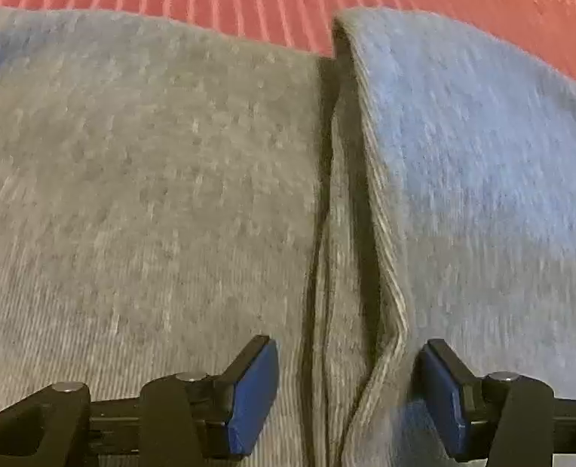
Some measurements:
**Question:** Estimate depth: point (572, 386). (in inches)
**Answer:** 6

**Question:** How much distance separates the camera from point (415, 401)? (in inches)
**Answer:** 5

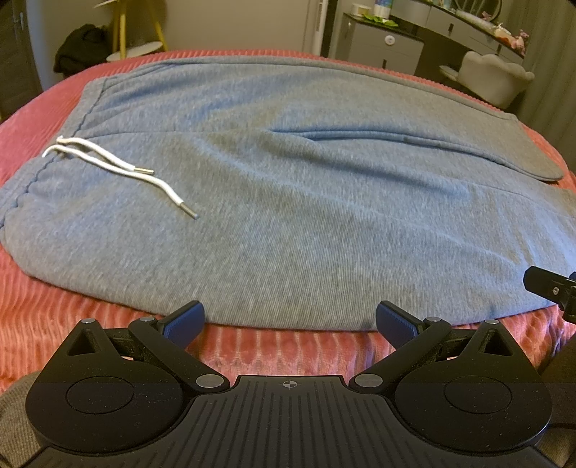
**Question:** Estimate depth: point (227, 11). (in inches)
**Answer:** 50

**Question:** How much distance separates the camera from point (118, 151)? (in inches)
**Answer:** 10

